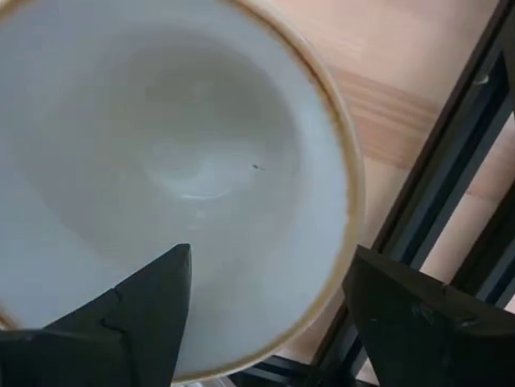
What planar move lines the claw up with the black frame rails located at (468,161), no forward motion?
A. 10.2 cm right and 1.3 cm up
B. 10.2 cm left and 1.3 cm up
-> A
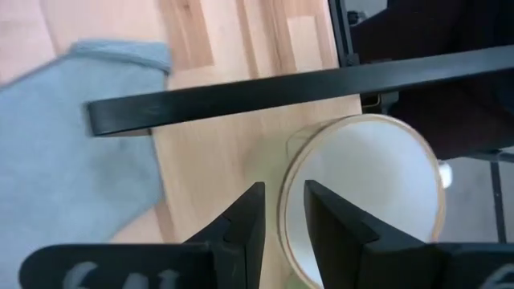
What planar move lines the claw up with the black frame rail located at (281,84), no forward motion?
A. 0.2 cm left and 4.4 cm down
B. 0.2 cm left and 4.4 cm up
-> B
